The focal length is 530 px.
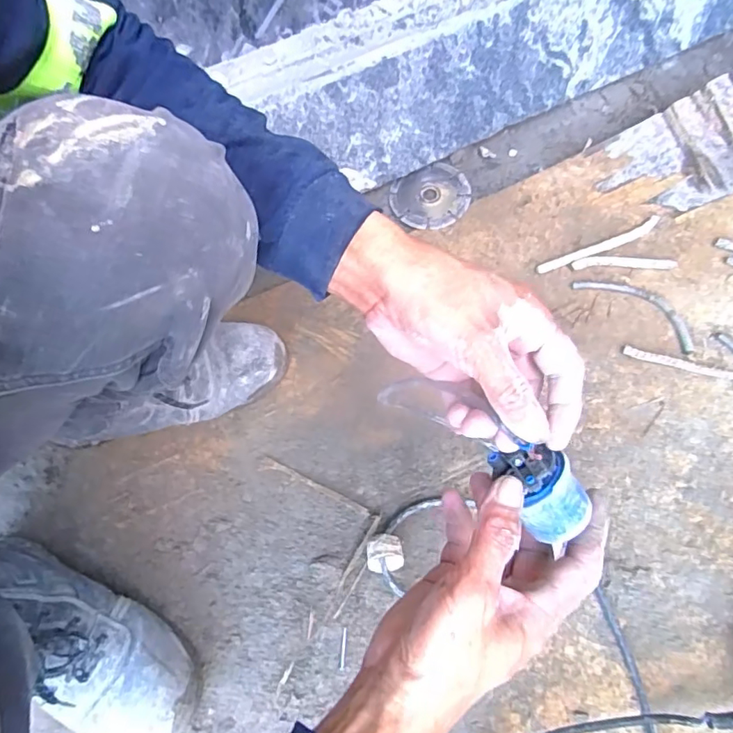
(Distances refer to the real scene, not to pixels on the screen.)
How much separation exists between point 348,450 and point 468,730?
0.956ft

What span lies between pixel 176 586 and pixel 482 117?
700mm

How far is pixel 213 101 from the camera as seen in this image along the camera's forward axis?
0.315 metres

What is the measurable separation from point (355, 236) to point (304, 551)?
389 mm

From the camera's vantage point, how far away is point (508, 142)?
0.756m

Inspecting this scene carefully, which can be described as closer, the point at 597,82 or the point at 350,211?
the point at 350,211

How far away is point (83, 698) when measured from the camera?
48.7cm

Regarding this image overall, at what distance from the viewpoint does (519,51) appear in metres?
0.704

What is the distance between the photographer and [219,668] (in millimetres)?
537

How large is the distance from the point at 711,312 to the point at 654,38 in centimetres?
42.3

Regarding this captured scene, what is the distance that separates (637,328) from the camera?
62.7 centimetres

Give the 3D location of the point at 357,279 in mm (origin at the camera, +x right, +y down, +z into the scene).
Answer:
(-5, -51, 307)

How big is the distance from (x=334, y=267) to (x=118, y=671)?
436 millimetres

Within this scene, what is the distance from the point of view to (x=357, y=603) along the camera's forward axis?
54.2 centimetres

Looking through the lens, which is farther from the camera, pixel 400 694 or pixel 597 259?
pixel 597 259

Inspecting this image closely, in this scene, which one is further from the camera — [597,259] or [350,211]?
[597,259]

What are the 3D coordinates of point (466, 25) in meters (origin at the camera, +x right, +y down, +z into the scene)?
(0.127, -0.435, 0.670)

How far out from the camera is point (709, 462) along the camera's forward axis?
559mm

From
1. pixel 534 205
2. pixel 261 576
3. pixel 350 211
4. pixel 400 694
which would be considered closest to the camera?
pixel 400 694

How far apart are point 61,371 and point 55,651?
0.351m

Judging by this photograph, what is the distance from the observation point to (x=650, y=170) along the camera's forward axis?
2.293ft

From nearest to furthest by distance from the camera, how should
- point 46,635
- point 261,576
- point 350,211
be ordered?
1. point 350,211
2. point 46,635
3. point 261,576

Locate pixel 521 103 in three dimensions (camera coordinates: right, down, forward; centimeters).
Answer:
(21.5, -36.5, 72.9)
